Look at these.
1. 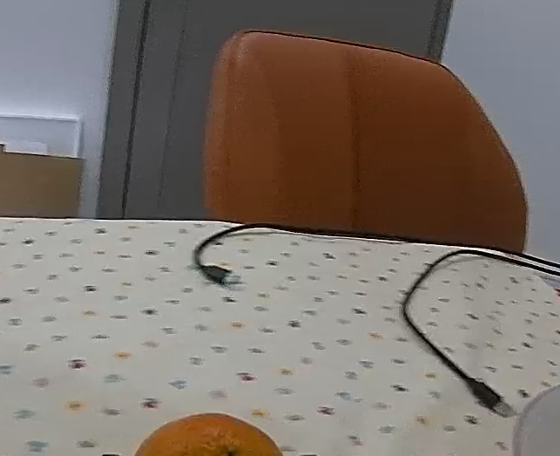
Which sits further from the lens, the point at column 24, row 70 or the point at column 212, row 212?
point at column 24, row 70
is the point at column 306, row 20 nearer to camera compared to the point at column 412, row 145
Nope
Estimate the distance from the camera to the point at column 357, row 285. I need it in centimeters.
47.0
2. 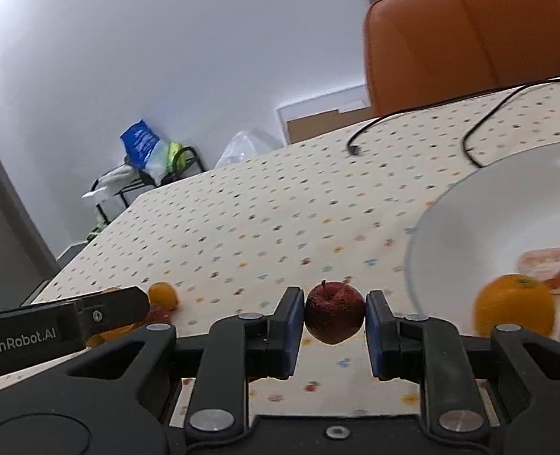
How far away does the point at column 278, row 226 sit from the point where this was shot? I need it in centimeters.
38.6
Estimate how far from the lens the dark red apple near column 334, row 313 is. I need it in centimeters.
12.7
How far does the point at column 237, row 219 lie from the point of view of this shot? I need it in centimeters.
43.2
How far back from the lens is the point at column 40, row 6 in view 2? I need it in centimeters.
182.2
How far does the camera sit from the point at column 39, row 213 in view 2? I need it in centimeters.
257.4
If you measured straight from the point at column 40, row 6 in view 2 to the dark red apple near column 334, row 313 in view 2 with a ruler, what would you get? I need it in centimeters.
247.0
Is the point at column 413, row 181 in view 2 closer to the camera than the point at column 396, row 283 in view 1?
Yep
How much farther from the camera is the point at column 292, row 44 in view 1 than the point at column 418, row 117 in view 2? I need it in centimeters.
18.7
